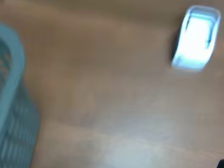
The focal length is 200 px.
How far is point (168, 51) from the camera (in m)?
0.591
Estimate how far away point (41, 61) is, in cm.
57.7
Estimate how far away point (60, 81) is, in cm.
55.4
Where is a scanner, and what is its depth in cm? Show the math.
Pixel: (196, 37)
Opposite edges: (189, 69), (205, 7)
Size in pixels = √((205 - 189)² + (69 - 7)²) = 64 px
Real size ≈ 16.7 cm
Distance = focal length · real size / size in pixels = 200 · 16.7 / 64 = 52.2 cm
